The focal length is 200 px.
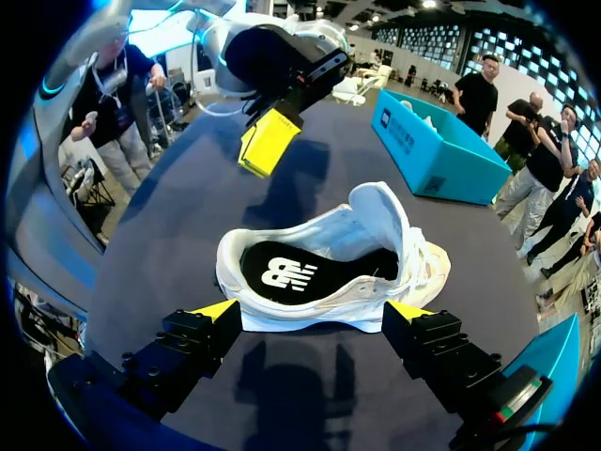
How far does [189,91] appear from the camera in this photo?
8.239ft

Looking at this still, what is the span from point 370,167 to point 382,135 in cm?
17.5

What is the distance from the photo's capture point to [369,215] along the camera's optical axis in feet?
0.501

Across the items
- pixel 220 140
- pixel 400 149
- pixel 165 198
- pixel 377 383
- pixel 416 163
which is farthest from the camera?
pixel 220 140

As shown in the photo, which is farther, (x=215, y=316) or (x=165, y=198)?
(x=165, y=198)

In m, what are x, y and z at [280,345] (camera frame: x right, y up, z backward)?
(-0.038, -0.133, -0.200)

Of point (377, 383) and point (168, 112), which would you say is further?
point (168, 112)

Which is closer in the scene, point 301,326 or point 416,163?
point 301,326

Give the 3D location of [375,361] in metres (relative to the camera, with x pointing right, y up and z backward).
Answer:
(0.075, -0.158, -0.193)

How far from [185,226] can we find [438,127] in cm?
83.7

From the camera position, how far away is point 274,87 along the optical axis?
154 millimetres

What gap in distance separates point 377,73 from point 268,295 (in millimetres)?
2893

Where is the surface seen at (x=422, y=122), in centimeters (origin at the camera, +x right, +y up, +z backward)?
(22.5, 22.4, -31.9)

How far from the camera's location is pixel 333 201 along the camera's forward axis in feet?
1.129

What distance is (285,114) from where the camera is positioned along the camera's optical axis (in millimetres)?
117

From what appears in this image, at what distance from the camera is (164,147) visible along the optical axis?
1719mm

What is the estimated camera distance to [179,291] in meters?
0.219

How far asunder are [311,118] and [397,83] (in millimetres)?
7029

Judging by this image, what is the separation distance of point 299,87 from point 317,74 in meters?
0.021

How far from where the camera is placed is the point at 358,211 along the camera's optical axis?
15.9cm

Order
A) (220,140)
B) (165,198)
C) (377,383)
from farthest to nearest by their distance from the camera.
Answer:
1. (220,140)
2. (165,198)
3. (377,383)

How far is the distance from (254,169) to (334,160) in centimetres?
33.8

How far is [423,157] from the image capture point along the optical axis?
0.336 metres
